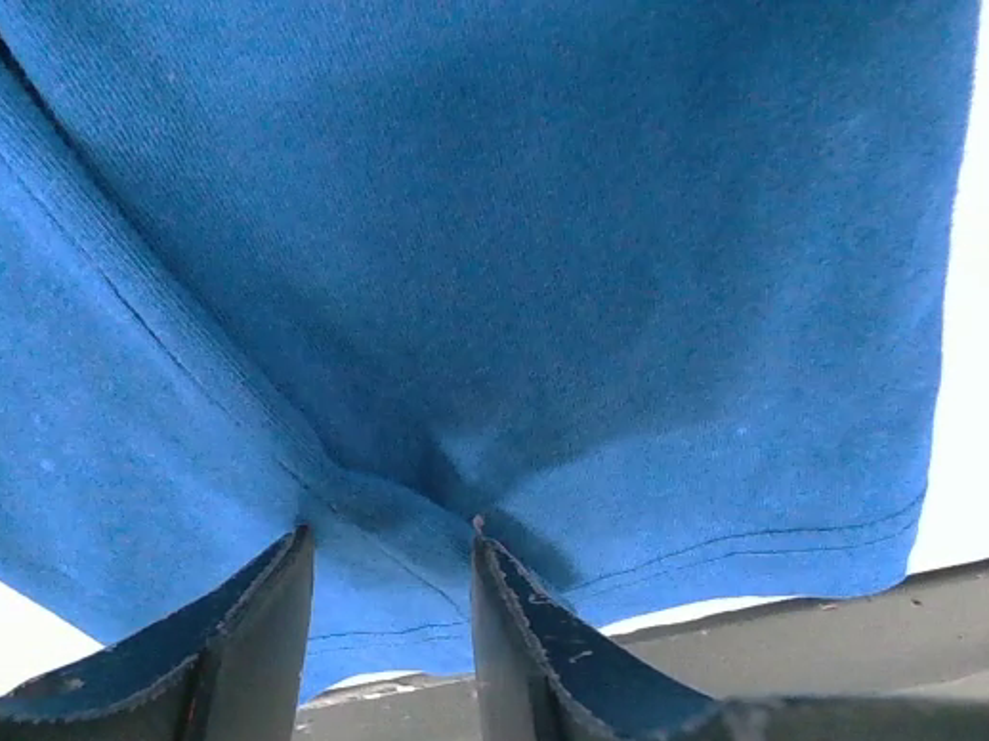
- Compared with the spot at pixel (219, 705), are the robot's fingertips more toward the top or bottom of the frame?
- Top
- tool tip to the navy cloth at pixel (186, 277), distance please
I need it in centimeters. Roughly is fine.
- Approximately 6 centimeters
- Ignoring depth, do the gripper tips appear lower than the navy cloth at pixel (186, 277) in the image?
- Yes
